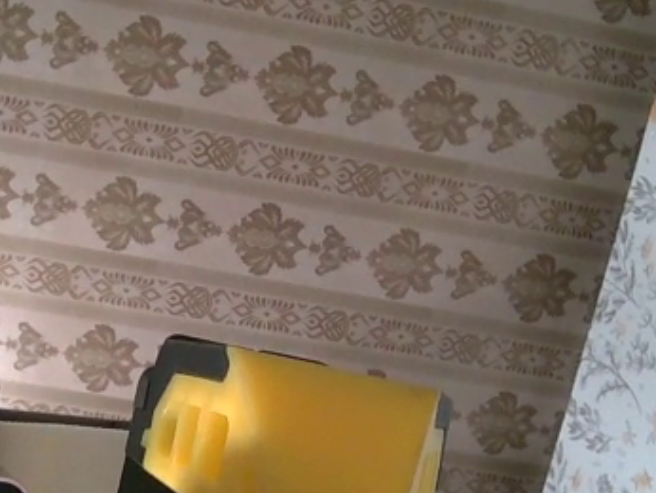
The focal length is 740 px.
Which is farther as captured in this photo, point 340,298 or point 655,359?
point 340,298

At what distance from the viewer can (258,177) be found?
697 millimetres

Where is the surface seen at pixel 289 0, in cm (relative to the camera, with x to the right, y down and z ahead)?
(-3.6, -21.6, 68.1)

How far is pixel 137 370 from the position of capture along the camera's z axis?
2.298ft

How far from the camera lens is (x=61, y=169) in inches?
26.29

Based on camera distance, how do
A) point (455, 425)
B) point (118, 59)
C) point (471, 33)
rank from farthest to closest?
point (455, 425) > point (471, 33) > point (118, 59)

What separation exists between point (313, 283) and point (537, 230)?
0.725ft

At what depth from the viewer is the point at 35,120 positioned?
65.9 centimetres

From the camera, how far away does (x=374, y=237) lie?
720 mm

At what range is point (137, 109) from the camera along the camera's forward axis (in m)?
0.67

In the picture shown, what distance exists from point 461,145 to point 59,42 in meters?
0.38

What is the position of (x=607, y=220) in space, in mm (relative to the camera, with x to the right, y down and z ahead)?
(266, -22, 750)

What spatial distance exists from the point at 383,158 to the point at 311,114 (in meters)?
0.08

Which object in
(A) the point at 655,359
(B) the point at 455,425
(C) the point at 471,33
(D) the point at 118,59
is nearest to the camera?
(A) the point at 655,359

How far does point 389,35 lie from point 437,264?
21.5 cm

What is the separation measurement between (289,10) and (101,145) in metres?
0.21

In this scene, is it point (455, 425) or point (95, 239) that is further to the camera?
point (455, 425)

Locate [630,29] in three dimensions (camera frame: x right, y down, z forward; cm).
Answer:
(27.2, -19.5, 72.9)

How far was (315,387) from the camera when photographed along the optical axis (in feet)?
0.34

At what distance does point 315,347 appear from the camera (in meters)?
0.72

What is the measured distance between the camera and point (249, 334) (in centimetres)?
71.4

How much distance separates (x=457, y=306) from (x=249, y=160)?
0.810 feet

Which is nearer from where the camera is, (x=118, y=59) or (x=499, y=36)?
(x=118, y=59)
